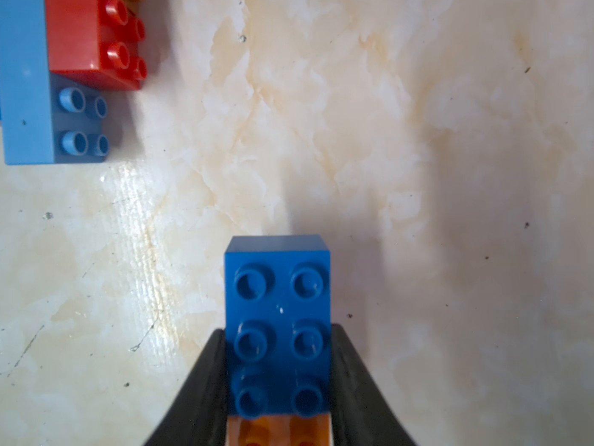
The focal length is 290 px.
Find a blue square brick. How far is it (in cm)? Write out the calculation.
Position in the image: (276, 268)
Edge pixels: (226, 328), (330, 326)
Apparent size = √((330 - 226)² + (328 - 326)²) = 104 px
Physical size ≈ 3.0 cm
Distance = focal length × physical size / apparent size = 290 × 3.0 / 104 = 8.4 cm
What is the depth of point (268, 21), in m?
0.139
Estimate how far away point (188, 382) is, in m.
0.071
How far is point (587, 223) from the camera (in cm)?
15.2
